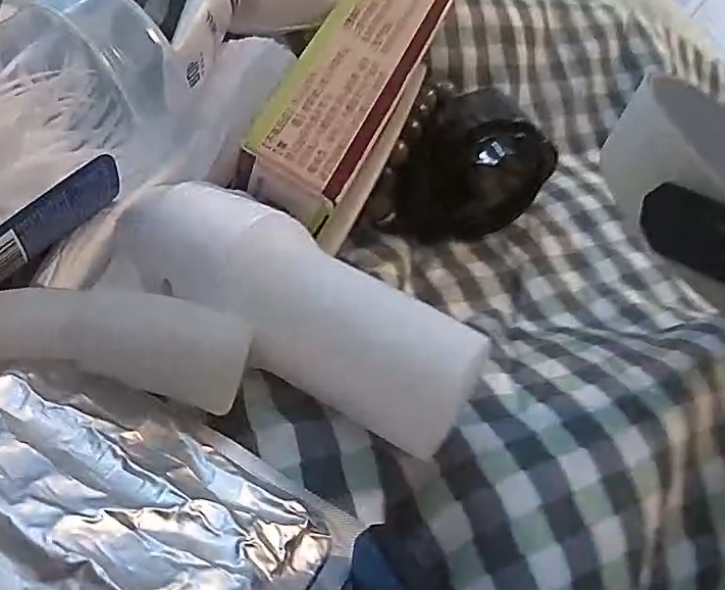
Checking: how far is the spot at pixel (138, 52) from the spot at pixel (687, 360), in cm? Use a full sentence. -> The spot at pixel (687, 360) lies at a distance from the spot at pixel (138, 52) of about 18.9 cm.
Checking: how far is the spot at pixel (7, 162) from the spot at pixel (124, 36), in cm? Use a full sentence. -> The spot at pixel (124, 36) lies at a distance from the spot at pixel (7, 162) of about 4.5 cm.
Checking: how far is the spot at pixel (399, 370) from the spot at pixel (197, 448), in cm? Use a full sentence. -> The spot at pixel (197, 448) lies at a distance from the spot at pixel (399, 370) of about 5.0 cm.
